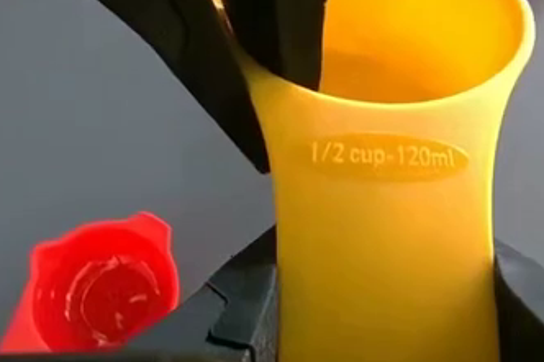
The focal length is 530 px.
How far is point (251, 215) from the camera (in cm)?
28.5
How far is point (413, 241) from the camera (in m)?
0.086
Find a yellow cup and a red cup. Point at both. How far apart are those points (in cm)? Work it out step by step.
Yellow cup: at (382, 141), depth ≈ 9.0 cm
Red cup: at (102, 290), depth ≈ 23.7 cm
Offset across the image ≈ 12.9 cm
Depth offset = 23.7 - 9.0 = 14.7 cm
Total distance = √(offset across the image² + depth offset²) = √(12.9² + 14.7²) = 19.6 cm
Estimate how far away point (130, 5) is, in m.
0.081
